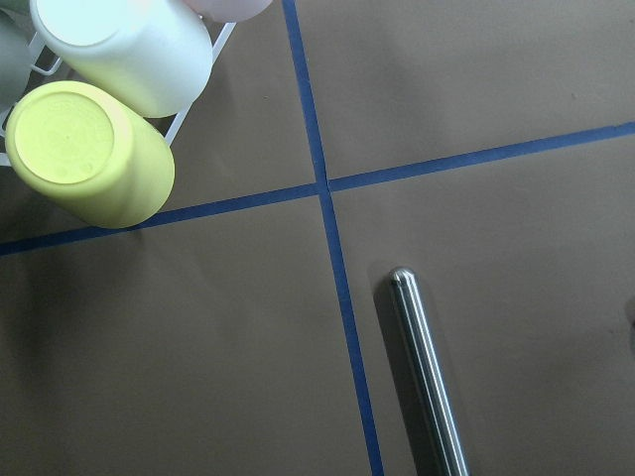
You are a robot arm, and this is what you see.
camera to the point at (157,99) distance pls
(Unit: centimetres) 26.7 centimetres.
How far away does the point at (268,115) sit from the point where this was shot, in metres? 0.369 metres.
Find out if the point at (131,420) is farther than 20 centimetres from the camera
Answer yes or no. Yes.
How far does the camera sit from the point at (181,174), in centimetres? 37.5 centimetres.
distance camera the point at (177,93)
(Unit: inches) 10.8 inches.
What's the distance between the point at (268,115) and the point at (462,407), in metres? 0.286 metres.
